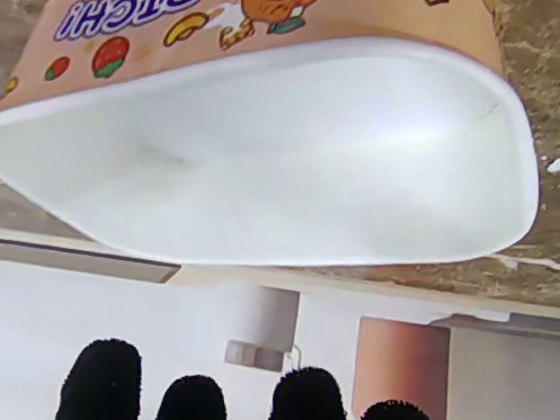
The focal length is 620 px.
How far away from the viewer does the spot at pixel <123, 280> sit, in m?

0.54 meters

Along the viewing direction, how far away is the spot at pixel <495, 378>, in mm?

538 millimeters

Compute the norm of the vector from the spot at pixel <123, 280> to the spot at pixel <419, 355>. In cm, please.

26 centimeters

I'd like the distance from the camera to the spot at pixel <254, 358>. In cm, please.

53 centimeters

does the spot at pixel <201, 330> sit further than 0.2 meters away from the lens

yes

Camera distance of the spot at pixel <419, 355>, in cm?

54 centimeters

